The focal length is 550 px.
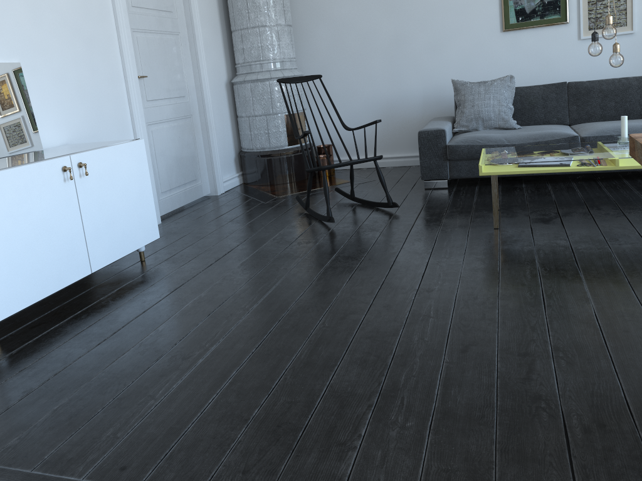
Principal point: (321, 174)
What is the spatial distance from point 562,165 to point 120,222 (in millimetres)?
2452

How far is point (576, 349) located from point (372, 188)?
294 centimetres

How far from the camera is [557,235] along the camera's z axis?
118 inches

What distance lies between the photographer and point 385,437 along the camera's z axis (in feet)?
4.91

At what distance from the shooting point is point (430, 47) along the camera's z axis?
5336 mm

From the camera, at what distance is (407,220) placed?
362 cm

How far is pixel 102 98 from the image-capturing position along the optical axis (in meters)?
3.76

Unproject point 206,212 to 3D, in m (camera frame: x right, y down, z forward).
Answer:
(-0.93, 0.31, 4.48)

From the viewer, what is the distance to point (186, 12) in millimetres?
4880

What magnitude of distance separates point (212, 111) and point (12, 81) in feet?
7.11

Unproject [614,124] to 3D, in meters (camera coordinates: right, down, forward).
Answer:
(2.20, -0.37, 4.14)

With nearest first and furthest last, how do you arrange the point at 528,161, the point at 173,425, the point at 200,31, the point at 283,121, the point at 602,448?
the point at 602,448
the point at 173,425
the point at 200,31
the point at 283,121
the point at 528,161

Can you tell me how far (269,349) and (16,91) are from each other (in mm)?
2132

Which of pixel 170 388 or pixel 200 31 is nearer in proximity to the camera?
pixel 170 388

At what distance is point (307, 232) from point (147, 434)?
2.04 m

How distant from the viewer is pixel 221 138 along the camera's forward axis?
5.31m

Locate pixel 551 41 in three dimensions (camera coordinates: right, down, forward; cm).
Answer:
(209, -121, 500)

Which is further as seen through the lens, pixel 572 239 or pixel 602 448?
pixel 572 239

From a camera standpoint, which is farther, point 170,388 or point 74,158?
point 74,158

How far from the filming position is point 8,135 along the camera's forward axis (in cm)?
299

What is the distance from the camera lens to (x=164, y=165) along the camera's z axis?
4498 mm

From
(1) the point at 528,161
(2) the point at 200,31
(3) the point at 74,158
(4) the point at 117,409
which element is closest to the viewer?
(4) the point at 117,409

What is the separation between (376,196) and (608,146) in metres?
6.59
